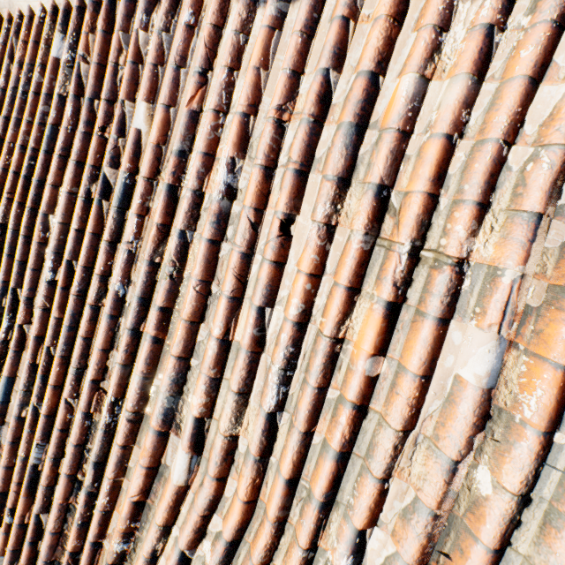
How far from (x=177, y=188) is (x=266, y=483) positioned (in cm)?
158

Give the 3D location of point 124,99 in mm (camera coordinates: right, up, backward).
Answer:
(-982, 1141, -1760)

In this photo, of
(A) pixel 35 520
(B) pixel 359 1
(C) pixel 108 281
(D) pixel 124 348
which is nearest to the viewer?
(B) pixel 359 1

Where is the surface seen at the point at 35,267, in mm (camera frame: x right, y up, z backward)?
(-1859, 116, -2129)

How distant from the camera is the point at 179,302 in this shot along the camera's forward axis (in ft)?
5.17

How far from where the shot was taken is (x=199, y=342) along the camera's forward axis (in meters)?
1.51

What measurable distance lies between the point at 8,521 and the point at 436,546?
3056mm

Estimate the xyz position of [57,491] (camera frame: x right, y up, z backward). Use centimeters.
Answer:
(-149, -139, -188)

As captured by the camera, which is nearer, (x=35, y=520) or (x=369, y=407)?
(x=369, y=407)

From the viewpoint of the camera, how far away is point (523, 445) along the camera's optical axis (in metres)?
0.91

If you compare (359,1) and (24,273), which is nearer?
(359,1)

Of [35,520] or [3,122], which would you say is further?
[3,122]

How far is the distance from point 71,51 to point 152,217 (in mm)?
1518

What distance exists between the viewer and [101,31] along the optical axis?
1.86 metres

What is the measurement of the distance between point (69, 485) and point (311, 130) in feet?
8.54

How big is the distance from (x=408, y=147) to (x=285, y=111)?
0.59m

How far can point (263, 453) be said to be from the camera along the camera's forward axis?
1.29 meters

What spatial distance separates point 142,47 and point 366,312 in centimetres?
206

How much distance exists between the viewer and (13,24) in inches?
94.5

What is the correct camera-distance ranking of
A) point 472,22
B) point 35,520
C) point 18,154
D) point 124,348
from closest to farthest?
1. point 472,22
2. point 124,348
3. point 35,520
4. point 18,154

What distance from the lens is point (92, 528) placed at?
172 centimetres

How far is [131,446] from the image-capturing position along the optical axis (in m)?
1.67

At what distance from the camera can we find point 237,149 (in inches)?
55.5
